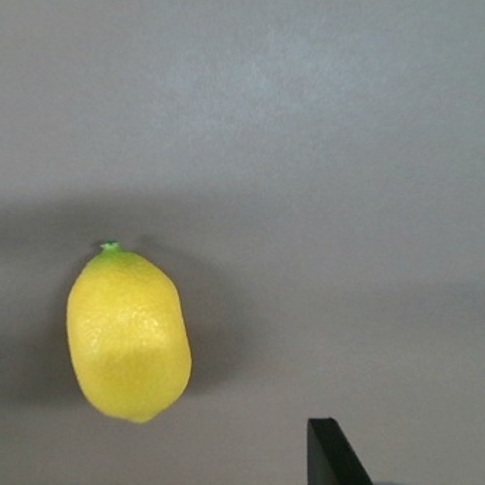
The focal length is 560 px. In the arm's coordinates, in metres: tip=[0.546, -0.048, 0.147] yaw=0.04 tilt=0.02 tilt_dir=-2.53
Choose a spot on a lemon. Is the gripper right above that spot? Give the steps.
Lemon: pixel (124, 322)
Spot straight below the gripper: (159, 320)
Error right in the image ≈ -0.017 m
Error up in the image ≈ 0.001 m
Image right, in the arm's axes = (cos(yaw), sin(yaw)) = (cos(0.04), sin(0.04)) = (0.999, 0.040)
Image up, in the arm's axes = (-sin(yaw), cos(yaw)) = (-0.040, 0.999)
Move = error right · image right + error up · image up = -0.017 · (0.999, 0.040) + 0.001 · (-0.040, 0.999) = (-0.017, 0.000) m
Goal = tip + move = (0.546, -0.048) + (-0.017, 0.000) = (0.529, -0.048) m
Distance to move = √((-0.017)² + 0.000²) = 0.017 m
Lined up (within 0.02 m)? 0.017 < 0.02, so yes
